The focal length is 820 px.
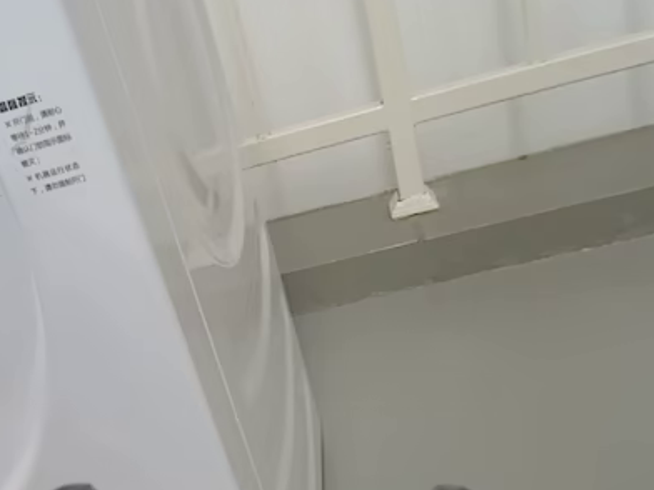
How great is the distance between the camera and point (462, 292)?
1.108 meters

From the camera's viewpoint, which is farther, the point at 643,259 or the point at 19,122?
the point at 643,259

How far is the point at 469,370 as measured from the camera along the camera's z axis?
93.0 cm

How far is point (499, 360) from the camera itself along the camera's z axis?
3.047 ft

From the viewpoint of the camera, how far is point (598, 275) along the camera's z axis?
1.058m

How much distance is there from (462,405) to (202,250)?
47.4 centimetres

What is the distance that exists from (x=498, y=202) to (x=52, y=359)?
84.3 cm

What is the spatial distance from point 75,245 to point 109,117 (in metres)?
0.062

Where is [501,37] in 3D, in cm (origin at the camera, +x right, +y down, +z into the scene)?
(22.1, -26.3, 114.0)

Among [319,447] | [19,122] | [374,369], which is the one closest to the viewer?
[19,122]

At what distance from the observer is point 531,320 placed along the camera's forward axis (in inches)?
39.29

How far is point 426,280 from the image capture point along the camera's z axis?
1141 mm

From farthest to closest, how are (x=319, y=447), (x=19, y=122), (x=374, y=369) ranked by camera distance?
(x=374, y=369) → (x=319, y=447) → (x=19, y=122)

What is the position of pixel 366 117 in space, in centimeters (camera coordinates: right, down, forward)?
(4.8, -16.2, 111.6)

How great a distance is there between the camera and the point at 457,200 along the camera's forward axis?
1.191m

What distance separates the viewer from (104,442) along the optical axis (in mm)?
423

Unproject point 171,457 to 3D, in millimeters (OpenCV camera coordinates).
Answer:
(-84, 115, 427)

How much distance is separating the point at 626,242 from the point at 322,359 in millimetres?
431

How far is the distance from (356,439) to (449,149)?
532 millimetres

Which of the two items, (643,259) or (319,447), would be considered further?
(643,259)

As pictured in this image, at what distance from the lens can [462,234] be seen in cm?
110.0

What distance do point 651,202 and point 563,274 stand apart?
143 mm
